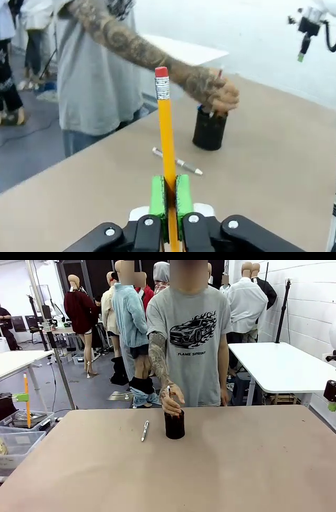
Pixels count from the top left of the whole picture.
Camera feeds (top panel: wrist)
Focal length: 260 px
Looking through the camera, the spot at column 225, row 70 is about 2.2 metres away.
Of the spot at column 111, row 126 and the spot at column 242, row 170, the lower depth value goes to the spot at column 242, row 170.
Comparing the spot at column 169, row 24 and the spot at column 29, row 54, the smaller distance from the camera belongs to the spot at column 169, row 24.
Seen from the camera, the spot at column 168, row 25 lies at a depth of 2.4 metres.
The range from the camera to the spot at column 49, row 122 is 2.3 metres.
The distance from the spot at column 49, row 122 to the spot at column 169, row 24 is 1.5 metres.
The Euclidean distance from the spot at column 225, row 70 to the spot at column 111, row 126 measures 1.7 metres.
